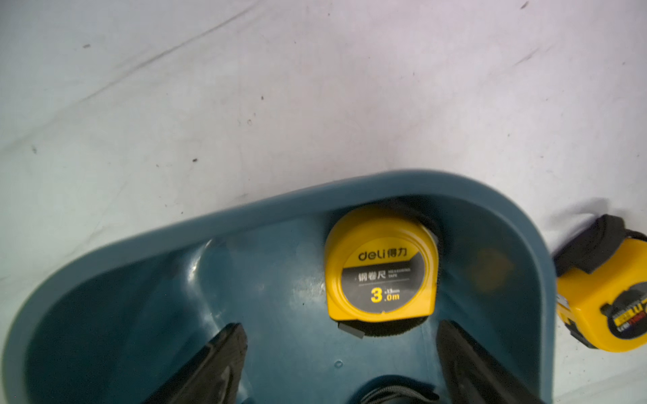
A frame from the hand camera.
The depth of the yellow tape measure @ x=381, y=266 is ten centimetres.
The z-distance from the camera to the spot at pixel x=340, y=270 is ten centimetres.
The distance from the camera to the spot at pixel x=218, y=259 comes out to twelve centimetres.
